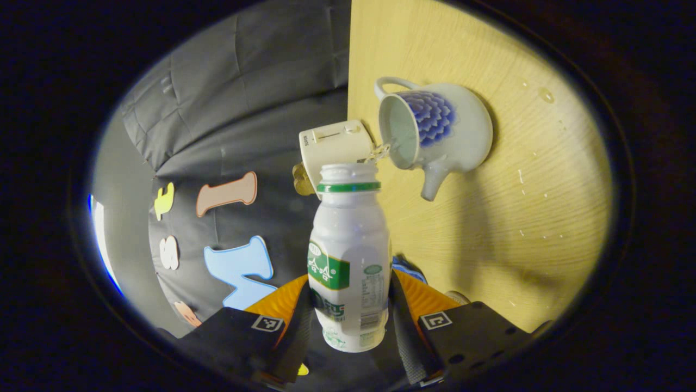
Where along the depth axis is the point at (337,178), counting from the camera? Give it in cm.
Roughly 9.6 centimeters from the viewpoint.
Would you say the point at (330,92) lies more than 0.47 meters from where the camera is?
Yes
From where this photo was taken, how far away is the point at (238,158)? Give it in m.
0.619 meters from the camera.
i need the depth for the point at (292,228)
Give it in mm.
It's 524 millimeters away.
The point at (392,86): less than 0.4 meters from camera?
Yes
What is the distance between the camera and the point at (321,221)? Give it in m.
Looks like 0.099 meters.
